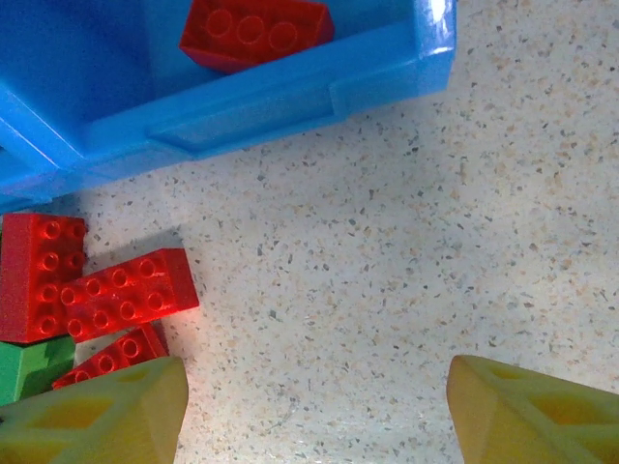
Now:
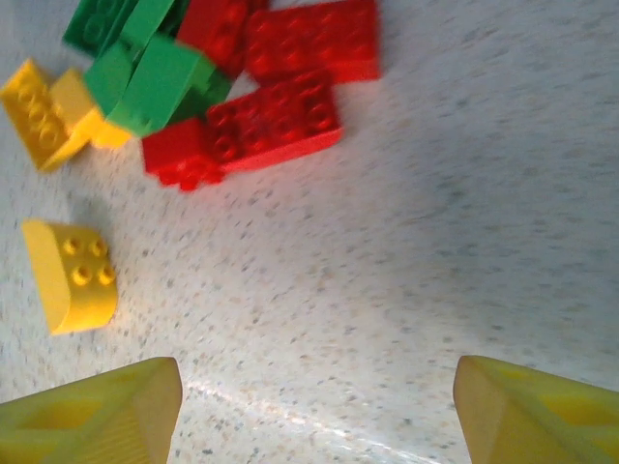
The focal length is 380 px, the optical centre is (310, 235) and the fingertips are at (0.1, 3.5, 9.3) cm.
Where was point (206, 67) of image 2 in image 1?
[35, 350]
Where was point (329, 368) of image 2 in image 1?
out of view
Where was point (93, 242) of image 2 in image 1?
out of view
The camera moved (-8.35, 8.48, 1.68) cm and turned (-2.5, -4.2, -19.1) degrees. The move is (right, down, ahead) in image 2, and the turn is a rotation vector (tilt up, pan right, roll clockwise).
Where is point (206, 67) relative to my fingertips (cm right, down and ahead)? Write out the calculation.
Same point in image 1: (35, 350)
Lens distortion: small
Corrected for the turn = (35, 350) rotated by (2.5, 4.2, 19.1) degrees = (59, 241)
Shift in y = 241 − 67 = 174 px
Pixels from centre = 241 − 235 = 6 px
Depth = (focal length × move down − pixels from centre × move ahead) ÷ shift = (380 × 8.48 − 6 × 1.68) ÷ 174 = (3222.4 − 10.08) ÷ 174 = 3212.32 ÷ 174 = 18.5 cm
Right of the camera ≈ -5.1 cm
Down from the camera ≈ -8.3 cm
Offset = (right, down, depth) − fingertips = (-5.1, -8.3, 18.5) − (0.1, 3.5, 9.3) = (-5.2, -11.8, 9.2) cm
Would the fingertips close on that exact spot? no
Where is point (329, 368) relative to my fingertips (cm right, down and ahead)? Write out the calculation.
Same point in image 1: out of view, so can't triangulate
Depth ≈ 17.8 cm
Right of the camera = (x − centre x) × depth ÷ focal length = (329 − 310) × 17.8 ÷ 380 = 0.9 cm
Down from the camera = (y − centre y) × depth ÷ focal length = (368 − 235) × 17.8 ÷ 380 = 6.2 cm
Offset = (right, down, depth) − fingertips = (0.9, 6.2, 17.8) − (0.1, 3.5, 9.3) = (0.8, 2.7, 8.5) cm
Would the fingertips close on that exact spot? no
